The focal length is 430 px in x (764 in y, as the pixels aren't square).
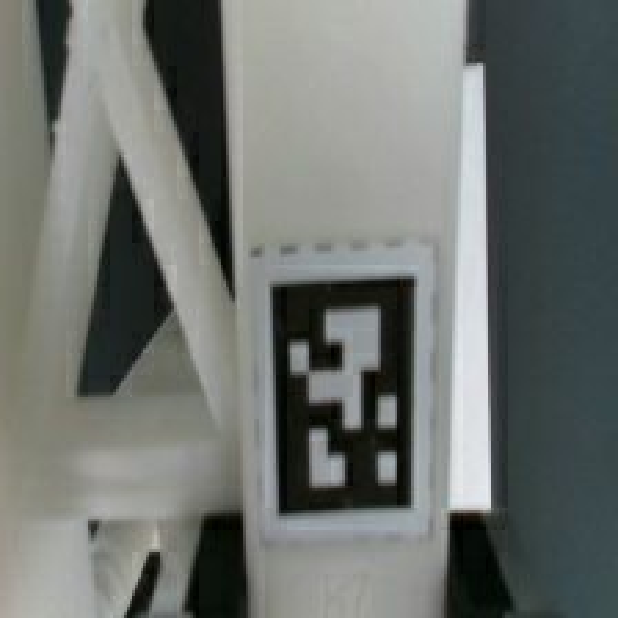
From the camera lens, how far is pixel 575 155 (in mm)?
194

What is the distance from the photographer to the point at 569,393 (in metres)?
0.212

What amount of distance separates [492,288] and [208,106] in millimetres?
141

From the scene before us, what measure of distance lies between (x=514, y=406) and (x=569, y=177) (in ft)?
0.213

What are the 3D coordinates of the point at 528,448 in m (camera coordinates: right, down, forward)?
(0.107, 0.040, 0.218)

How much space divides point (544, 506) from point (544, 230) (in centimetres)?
8.1

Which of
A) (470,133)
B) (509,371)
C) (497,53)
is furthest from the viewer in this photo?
(509,371)

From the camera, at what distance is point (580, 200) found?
197 mm

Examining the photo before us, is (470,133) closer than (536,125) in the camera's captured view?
Yes

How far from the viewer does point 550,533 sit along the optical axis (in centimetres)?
22.4

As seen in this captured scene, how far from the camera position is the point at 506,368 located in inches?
8.34

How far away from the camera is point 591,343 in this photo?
0.680 ft

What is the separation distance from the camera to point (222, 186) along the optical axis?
0.205 meters

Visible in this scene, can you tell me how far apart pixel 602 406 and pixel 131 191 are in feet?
0.772

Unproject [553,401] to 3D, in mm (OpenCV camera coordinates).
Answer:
(117, 27, 213)

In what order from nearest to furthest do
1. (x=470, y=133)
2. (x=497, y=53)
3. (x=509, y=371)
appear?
(x=470, y=133)
(x=497, y=53)
(x=509, y=371)

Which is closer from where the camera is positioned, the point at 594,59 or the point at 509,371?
the point at 594,59

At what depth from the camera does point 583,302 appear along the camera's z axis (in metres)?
0.204

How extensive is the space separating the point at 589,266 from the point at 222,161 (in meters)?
0.172

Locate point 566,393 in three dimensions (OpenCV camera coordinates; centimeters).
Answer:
(12.3, 2.4, 21.2)

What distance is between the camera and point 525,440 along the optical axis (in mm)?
217

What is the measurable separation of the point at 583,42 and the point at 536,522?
0.131 meters
